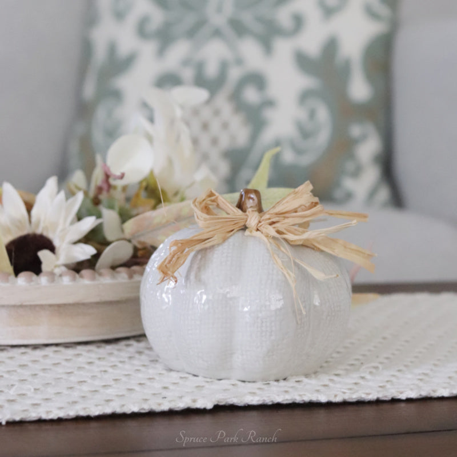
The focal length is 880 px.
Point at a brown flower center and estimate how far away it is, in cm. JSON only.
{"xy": [28, 252], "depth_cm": 63.6}
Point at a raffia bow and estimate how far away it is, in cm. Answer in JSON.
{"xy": [268, 231], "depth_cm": 54.8}
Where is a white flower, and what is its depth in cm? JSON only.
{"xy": [176, 141], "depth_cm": 69.7}
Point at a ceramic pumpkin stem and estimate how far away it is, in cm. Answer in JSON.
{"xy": [249, 200], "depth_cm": 56.0}
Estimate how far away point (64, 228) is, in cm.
62.1
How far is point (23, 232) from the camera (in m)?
0.634
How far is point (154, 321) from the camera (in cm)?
55.6
